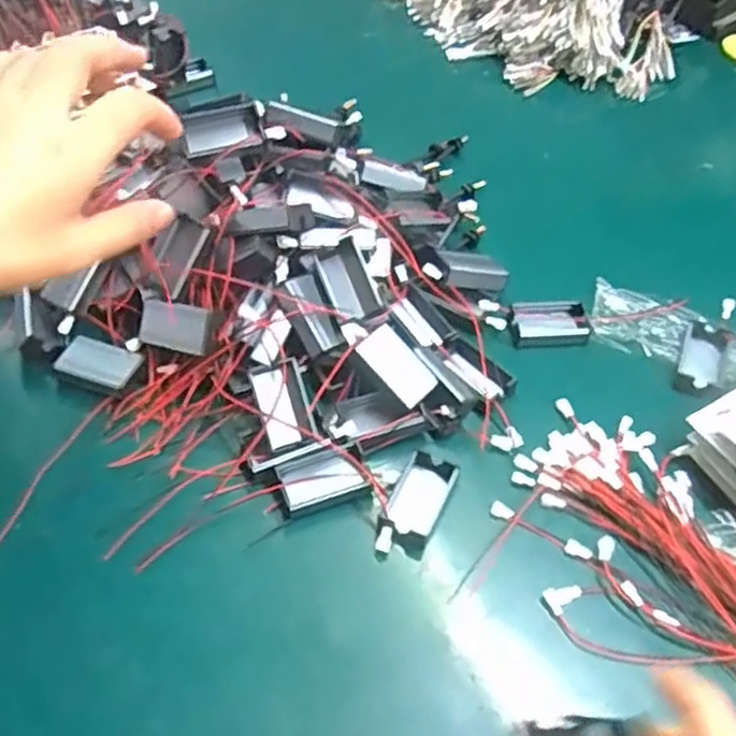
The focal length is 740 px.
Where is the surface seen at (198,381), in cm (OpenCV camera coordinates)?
(-10.7, 0.9, 46.9)

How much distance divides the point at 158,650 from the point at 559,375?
0.996 ft

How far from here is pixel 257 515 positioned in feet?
1.414

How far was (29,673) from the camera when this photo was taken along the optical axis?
375 millimetres

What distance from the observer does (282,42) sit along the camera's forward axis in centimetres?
87.5

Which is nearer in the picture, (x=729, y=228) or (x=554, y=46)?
(x=554, y=46)

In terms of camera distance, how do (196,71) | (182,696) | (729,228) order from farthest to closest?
(729,228), (196,71), (182,696)

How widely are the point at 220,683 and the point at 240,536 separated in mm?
79

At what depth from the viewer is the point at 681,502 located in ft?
1.422

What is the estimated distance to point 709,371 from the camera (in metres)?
0.499

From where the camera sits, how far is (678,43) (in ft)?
2.486

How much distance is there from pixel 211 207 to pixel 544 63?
0.387 m

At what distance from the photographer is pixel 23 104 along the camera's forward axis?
309mm

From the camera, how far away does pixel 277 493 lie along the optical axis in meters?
0.435

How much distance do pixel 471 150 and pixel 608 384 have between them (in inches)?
13.91

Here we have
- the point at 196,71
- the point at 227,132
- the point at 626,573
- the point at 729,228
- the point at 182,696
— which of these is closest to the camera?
the point at 182,696

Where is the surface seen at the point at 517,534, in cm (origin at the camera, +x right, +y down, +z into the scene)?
(8.5, 9.5, 42.6)

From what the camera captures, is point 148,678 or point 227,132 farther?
point 227,132

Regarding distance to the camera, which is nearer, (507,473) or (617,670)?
(617,670)

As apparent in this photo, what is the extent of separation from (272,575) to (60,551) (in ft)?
0.386

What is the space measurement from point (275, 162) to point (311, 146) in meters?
0.025

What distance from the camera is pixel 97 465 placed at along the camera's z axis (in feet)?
1.467

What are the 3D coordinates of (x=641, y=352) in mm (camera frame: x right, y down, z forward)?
(190, -10, 512)
